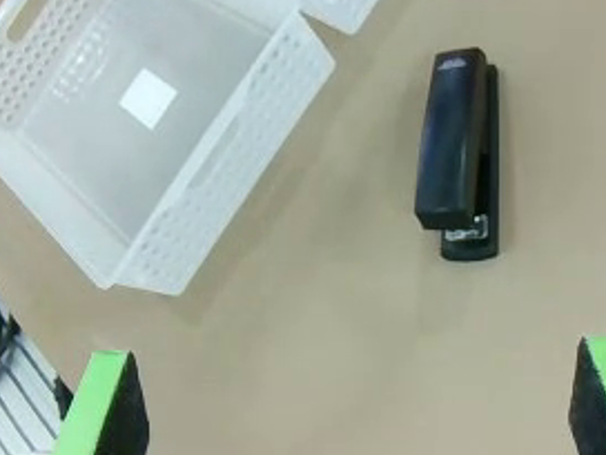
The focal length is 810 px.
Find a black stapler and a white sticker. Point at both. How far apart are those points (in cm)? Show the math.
Black stapler: at (457, 186), depth ≈ 41.1 cm
White sticker: at (150, 94), depth ≈ 62.0 cm
Offset in the image plane ≈ 21.8 cm
Depth offset = 62.0 - 41.1 = 20.9 cm
Total distance = sqrt(offset in the image plane^2 + depth offset^2) = sqrt(21.8^2 + 20.9^2) = 30.2 cm
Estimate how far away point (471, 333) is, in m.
0.43
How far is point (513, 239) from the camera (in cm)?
44.3
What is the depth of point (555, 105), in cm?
46.2
